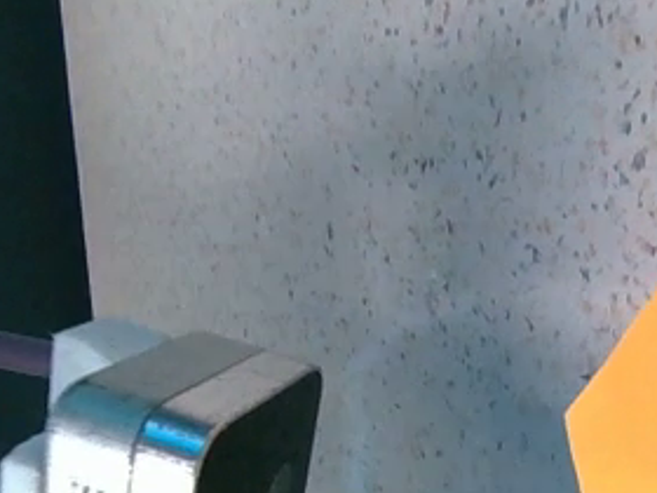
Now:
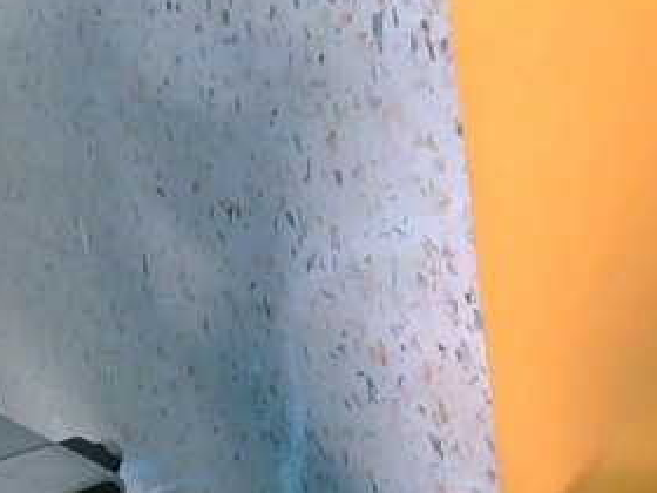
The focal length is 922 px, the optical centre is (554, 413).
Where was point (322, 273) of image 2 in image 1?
[502, 187]
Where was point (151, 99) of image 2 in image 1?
[359, 102]
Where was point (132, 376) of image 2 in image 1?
[298, 331]
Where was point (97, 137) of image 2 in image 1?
[295, 143]
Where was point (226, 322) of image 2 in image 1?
[408, 251]
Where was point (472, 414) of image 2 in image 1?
[614, 246]
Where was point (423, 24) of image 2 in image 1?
[597, 9]
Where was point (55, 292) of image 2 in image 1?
[218, 287]
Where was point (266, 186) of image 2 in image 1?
[460, 139]
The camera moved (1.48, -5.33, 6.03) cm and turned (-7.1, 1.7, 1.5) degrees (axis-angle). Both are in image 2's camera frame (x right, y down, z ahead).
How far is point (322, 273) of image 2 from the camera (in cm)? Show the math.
Match in image 1: (502, 187)
Lens distortion: small
With the camera's turn undone = (502, 187) rotated by (7.1, -1.7, -1.5) degrees = (464, 63)
Shift in y = 63 − 273 = -210 px
Pixels from centre = 63 − 413 = -350 px
Depth = (focal length × move down − pixels from centre × move ahead) ÷ shift = (922 × (-5.33) − (-350) × 6.03) ÷ (-210) = (-4914.26 − (-2110.5)) ÷ (-210) = -2803.76 ÷ (-210) = 13.4 cm
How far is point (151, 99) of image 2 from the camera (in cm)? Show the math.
Match in image 1: (359, 102)
Lens distortion: small
With the camera's turn undone = (359, 102) rotated by (7.1, -1.7, -1.5) degrees = (309, -28)
Shift in x = 309 − 151 = 158 px
Pixels from centre = 309 − 554 = -245 px
Depth = (focal length × move right − pixels from centre × move ahead) ÷ shift = (922 × 1.48 − (-245) × 6.03) ÷ 158 = (1364.56 − (-1477.35)) ÷ 158 = 2841.91 ÷ 158 = 18.0 cm
